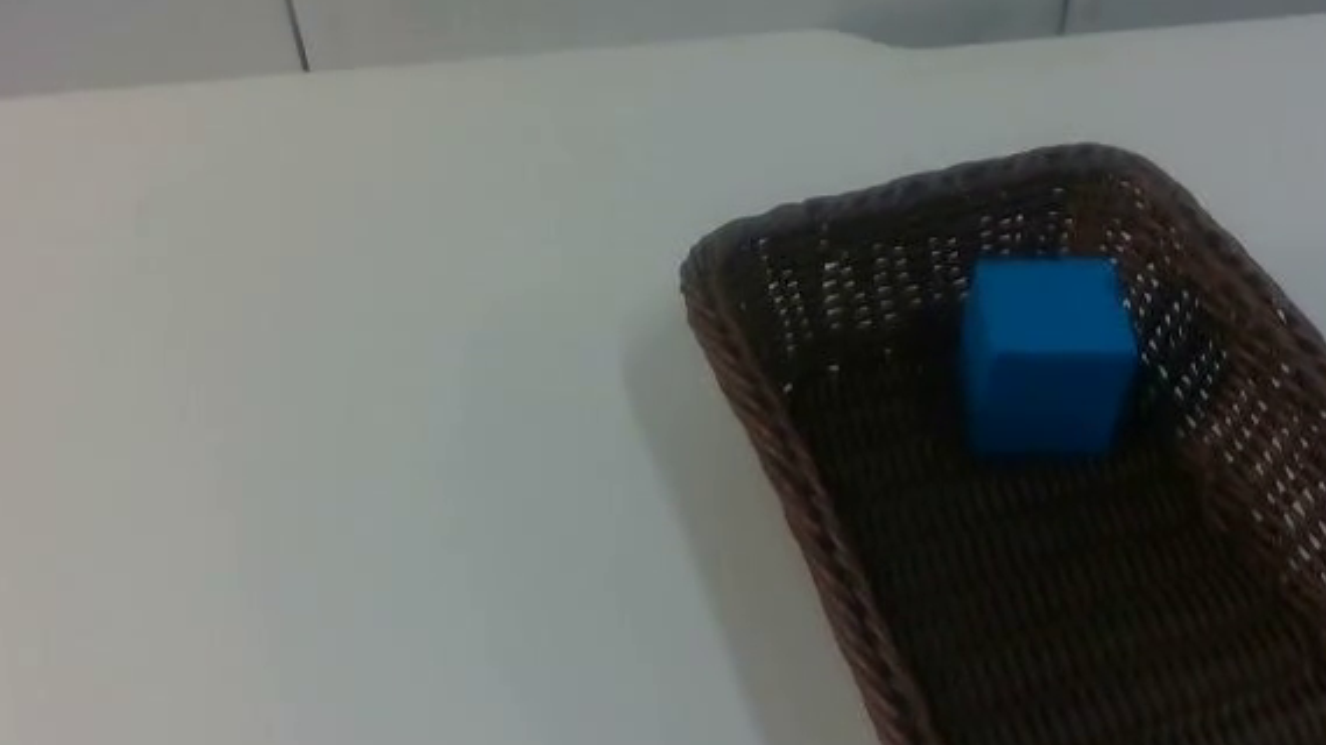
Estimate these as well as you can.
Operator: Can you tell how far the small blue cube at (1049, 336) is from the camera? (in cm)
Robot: The small blue cube at (1049, 336) sits about 49.1 centimetres away.
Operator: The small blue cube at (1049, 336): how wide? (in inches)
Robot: Approximately 2.4 inches.
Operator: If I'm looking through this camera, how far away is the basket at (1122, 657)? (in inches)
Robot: Approximately 18.6 inches.
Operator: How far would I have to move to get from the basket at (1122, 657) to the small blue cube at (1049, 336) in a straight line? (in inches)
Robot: Just about 4.4 inches.
